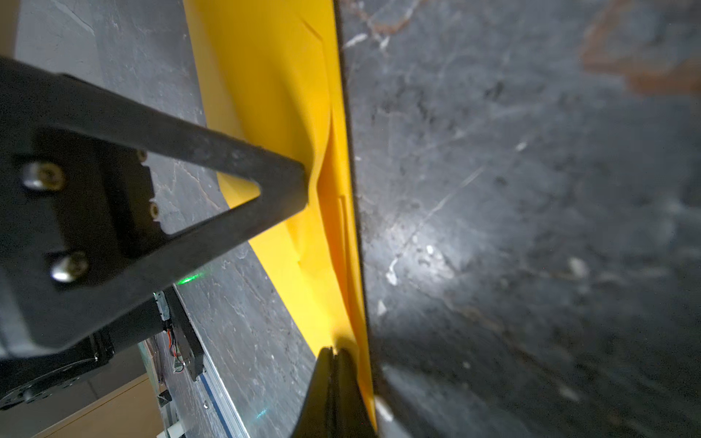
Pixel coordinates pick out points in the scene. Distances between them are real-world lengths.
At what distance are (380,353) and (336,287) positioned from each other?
0.025 m

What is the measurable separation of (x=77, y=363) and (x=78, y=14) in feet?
1.384

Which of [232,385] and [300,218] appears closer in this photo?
[300,218]

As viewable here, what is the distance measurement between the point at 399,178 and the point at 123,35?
291 millimetres

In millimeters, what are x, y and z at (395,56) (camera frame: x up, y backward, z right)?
(36, -58, 14)

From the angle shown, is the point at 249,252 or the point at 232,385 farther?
the point at 232,385

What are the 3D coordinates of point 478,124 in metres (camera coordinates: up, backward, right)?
(0.018, -0.050, 0.029)

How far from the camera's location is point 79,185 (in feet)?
0.208

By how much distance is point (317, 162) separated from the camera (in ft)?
0.265

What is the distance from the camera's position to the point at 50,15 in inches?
12.74

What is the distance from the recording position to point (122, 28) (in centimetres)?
21.3

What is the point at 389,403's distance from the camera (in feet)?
0.281

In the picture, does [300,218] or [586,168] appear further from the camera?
[300,218]

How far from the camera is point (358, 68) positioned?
0.066 metres

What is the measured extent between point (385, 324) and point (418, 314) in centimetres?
1.4

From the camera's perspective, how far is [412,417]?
0.261 feet

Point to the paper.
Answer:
(273, 95)

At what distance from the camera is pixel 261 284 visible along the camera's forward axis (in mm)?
135
